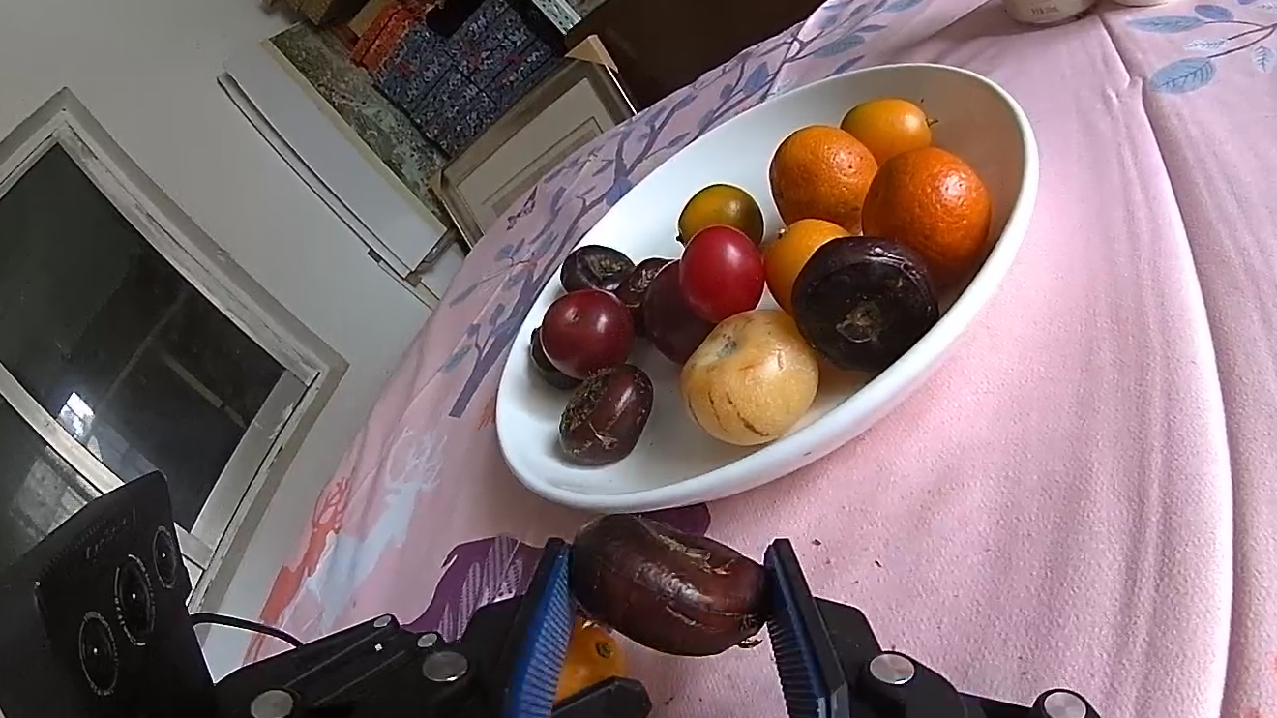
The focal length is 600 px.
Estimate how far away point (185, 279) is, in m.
1.087
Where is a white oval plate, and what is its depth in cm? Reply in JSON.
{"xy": [997, 145], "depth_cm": 17.7}
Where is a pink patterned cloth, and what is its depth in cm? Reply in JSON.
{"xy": [1164, 486], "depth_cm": 10.1}
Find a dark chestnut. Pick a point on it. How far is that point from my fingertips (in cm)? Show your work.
Where the fingertips would meet: pixel (676, 569), depth ~ 12.9 cm
Dark chestnut: pixel (606, 415), depth ~ 21.5 cm
Ahead = object depth - fingertip depth = 21.5 - 12.9 = 8.6 cm
Right of the fingertips ~ -2.5 cm
Down from the fingertips ~ -3.3 cm
Distance = sqrt(ahead**2 + right**2 + down**2) = sqrt(8.6**2 + (-2.5)**2 + (-3.3)**2) = 9.5 cm
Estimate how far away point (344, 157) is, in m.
1.321
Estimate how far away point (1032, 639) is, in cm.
10.5
